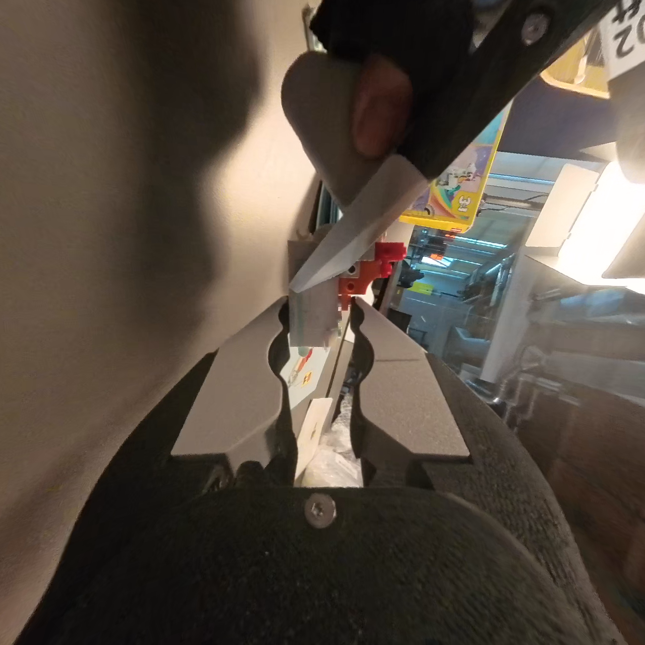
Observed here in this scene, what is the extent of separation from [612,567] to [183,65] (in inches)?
169.01

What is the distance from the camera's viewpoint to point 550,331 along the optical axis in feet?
12.502

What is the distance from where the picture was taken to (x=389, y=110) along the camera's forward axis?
83 millimetres

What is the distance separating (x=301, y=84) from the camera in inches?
3.50

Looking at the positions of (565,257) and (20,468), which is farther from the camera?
(565,257)

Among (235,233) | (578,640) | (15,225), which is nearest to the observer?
(578,640)

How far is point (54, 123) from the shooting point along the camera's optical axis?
6.3 centimetres

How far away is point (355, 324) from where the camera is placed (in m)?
0.124

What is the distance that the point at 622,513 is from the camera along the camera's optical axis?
2450mm

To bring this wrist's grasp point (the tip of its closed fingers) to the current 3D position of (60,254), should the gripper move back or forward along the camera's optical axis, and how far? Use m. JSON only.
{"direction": "back", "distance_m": 0.082}

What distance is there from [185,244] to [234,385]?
63 millimetres

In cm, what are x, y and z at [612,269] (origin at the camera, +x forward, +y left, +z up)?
(41.9, -44.9, 8.1)

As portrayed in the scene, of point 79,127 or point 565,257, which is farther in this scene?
point 565,257

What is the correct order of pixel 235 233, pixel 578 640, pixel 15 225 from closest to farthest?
pixel 578 640 < pixel 15 225 < pixel 235 233

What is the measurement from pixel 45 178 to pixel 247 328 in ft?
0.220

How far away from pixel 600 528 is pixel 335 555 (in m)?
4.243

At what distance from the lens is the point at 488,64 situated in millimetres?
69

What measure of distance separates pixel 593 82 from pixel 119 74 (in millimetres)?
550

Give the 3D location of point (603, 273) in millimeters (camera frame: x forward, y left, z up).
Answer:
(424, -441, 77)

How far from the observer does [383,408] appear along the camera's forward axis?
0.244 feet

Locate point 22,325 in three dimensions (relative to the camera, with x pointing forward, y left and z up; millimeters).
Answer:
(68, 76, -1)

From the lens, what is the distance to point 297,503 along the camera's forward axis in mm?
51

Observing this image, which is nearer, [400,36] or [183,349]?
[400,36]

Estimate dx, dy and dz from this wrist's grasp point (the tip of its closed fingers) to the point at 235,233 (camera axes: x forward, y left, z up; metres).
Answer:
(-0.019, 0.043, 0.030)

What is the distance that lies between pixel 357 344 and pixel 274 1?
0.491 ft

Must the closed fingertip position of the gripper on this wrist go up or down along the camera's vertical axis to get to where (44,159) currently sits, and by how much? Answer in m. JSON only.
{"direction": "up", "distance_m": 0.025}

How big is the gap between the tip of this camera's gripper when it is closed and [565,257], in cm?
69.9
